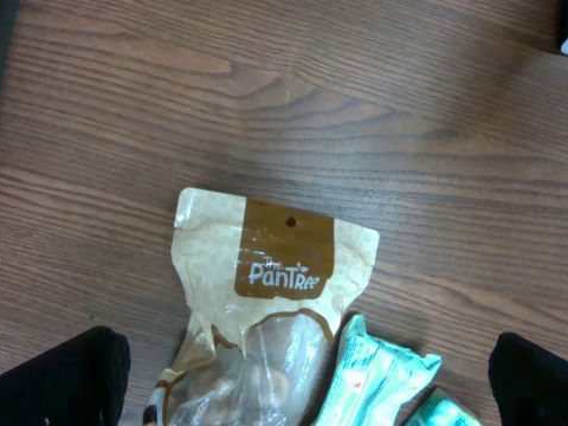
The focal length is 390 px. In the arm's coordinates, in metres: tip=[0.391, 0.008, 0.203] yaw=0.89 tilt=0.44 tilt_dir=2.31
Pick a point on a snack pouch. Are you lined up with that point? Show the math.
Snack pouch: pixel (273, 262)
Going straight down, the gripper lands at: (286, 260)
Offset right in the image ≈ -0.007 m
Offset up in the image ≈ -0.001 m
Image right, in the arm's axes = (cos(yaw), sin(yaw)) = (cos(0.89), sin(0.89)) = (0.629, 0.777)
Image up, in the arm's axes = (-sin(yaw), cos(yaw)) = (-0.777, 0.629)
Move = offset right · image right + offset up · image up = -0.007 · (0.629, 0.777) + (-0.001) · (-0.777, 0.629) = (-0.004, -0.006) m
Target = tip + move = (0.391, 0.008) + (-0.004, -0.006) = (0.387, 0.002) m
Distance to move = √((-0.004)² + (-0.006)²) = 0.007 m
Lined up (within 0.02 m)? 0.007 < 0.02, so yes
